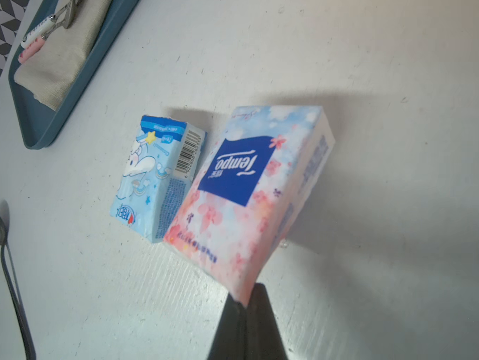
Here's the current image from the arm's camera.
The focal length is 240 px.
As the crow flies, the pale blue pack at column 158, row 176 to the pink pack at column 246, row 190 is 7.7 cm.
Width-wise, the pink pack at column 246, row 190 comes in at 4.5 cm.
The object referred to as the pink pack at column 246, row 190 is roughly 6.9 cm long.
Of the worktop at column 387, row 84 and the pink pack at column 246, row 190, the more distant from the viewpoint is the worktop.
